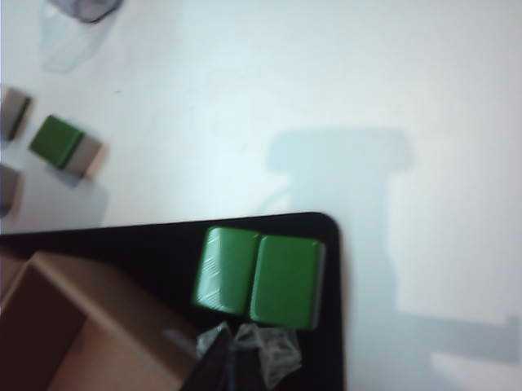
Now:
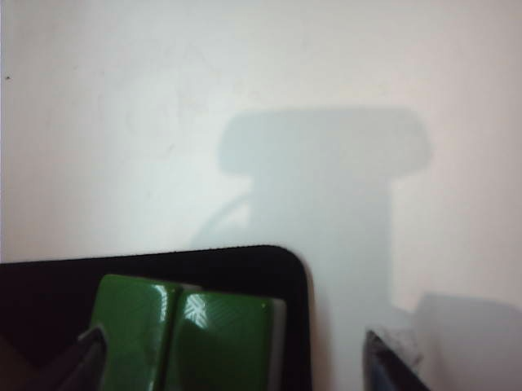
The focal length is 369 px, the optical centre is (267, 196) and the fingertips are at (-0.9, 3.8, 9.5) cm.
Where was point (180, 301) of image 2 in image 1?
[260, 242]
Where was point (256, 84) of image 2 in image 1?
[302, 105]
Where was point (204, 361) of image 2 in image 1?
[276, 277]
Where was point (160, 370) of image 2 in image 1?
[249, 282]
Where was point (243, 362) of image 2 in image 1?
[300, 277]
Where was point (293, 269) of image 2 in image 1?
[329, 226]
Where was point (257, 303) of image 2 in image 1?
[309, 242]
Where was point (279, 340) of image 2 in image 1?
[321, 269]
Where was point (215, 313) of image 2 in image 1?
[282, 249]
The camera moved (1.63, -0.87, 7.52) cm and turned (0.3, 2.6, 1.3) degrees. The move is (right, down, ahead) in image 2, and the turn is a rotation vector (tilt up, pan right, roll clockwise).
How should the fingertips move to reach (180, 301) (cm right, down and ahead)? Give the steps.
Same point in image 1: (260, 242)
Lens distortion: small
Without the rotation = (260, 242) rotated by (-0.3, -2.6, -1.3) degrees = (244, 244)
Shift in x = 244 - 180 = 64 px
Pixels from centre = 244 - 267 = -23 px
Depth = (focal length * move right - pixels from centre * move ahead) / shift = (369 * 1.63 - (-23) * 7.52) / 64 = (601.47 - (-172.96)) / 64 = 774.43 / 64 = 12.1 cm
Right of the camera = (x - centre x) * depth / focal length = (180 - 267) * 12.1 / 369 = -2.9 cm
Down from the camera = (y - centre y) * depth / focal length = (301 - 196) * 12.1 / 369 = 3.4 cm
Offset = (right, down, depth) - fingertips = (-2.9, 3.4, 12.1) - (-0.9, 3.8, 9.5) = (-2.0, -0.4, 2.6) cm
Between the fingers? no
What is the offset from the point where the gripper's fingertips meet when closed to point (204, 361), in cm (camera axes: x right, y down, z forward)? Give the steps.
Same point in image 1: (276, 277)
Lens distortion: small
Without the rotation = (276, 277) rotated by (-0.3, -2.6, -1.3) degrees = (261, 279)
Shift in y = 279 - 361 = -82 px
Pixels from centre = 279 - 196 = 83 px
Depth = (focal length * move down - pixels from centre * move ahead) / shift = (369 * (-0.87) - 83 * 7.52) / (-82) = (-321.03 - 624.16) / (-82) = -945.19 / (-82) = 11.5 cm
Right of the camera = (x - centre x) * depth / focal length = (204 - 267) * 11.5 / 369 = -2.0 cm
Down from the camera = (y - centre y) * depth / focal length = (361 - 196) * 11.5 / 369 = 5.1 cm
Offset = (right, down, depth) - fingertips = (-2.0, 5.1, 11.5) - (-0.9, 3.8, 9.5) = (-1.1, 1.3, 2.0) cm
Between the fingers? no
